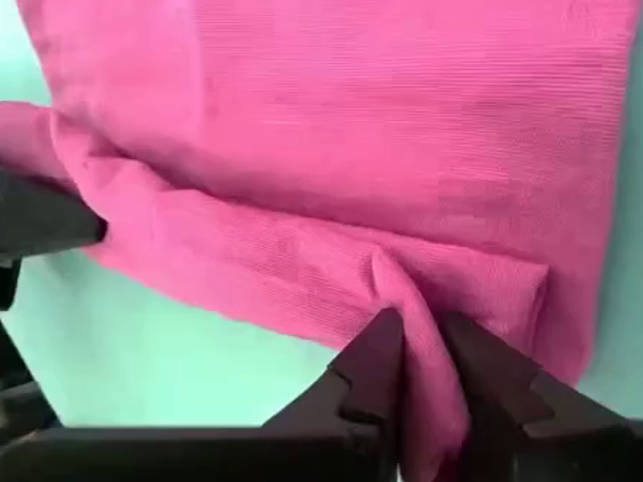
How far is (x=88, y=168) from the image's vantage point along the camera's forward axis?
0.195 meters

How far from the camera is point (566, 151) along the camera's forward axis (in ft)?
0.329

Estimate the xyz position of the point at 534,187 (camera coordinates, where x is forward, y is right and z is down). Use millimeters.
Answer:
(104, 49, -12)

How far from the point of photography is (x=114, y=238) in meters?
0.205

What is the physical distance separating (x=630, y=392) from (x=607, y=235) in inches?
1.55

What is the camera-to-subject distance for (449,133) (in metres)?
0.115

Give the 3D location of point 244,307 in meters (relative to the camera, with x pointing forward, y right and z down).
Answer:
(0.155, -0.024, 0.022)

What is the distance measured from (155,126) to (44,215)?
0.064m

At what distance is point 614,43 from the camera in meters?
0.091

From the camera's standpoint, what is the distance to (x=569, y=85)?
97mm

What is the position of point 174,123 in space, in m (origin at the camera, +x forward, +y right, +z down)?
(0.179, -0.053, -0.043)

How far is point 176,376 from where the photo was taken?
23.9cm

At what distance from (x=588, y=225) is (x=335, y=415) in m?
0.077

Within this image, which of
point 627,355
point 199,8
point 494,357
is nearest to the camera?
point 494,357

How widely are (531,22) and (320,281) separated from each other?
8.2 centimetres

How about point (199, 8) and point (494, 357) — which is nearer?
point (494, 357)

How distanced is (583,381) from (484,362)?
57 mm

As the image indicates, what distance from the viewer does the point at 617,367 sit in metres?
0.106

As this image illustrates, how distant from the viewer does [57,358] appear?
0.323 metres

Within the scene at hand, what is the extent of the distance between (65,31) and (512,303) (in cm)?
21.6

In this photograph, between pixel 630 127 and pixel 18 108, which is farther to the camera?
pixel 18 108

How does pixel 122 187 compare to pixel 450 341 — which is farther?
pixel 122 187

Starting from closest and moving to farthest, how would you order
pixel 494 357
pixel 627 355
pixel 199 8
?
pixel 494 357, pixel 627 355, pixel 199 8
